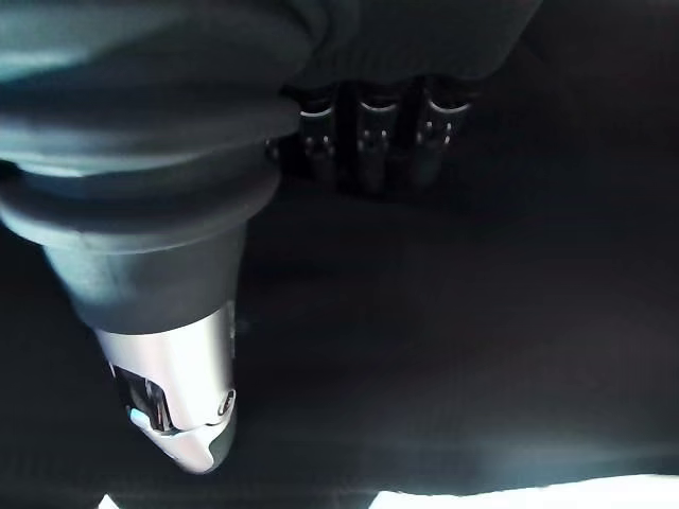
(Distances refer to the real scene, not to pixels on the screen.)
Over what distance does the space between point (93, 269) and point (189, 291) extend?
2.1cm

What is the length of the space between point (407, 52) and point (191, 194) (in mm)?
56

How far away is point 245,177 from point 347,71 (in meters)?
0.041

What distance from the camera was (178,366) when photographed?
0.080 m

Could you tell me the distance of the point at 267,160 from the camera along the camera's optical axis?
0.217 ft

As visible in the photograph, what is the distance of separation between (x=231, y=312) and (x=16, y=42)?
59mm

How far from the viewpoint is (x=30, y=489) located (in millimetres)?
102

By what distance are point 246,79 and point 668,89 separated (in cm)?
17.2

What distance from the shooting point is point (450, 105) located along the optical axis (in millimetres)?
104

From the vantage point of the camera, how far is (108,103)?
0.144 ft

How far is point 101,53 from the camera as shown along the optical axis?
4.1cm

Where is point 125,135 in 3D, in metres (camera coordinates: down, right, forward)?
(-0.018, -0.027, 0.045)

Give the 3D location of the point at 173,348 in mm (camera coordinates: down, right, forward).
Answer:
(19, -35, 77)

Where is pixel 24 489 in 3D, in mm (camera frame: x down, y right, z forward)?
(70, -95, 103)

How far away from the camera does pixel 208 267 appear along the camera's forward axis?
0.066 m

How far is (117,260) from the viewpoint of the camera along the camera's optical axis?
6.8 centimetres

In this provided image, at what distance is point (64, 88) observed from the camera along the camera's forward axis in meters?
0.044

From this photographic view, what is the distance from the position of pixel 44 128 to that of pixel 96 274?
0.138 feet
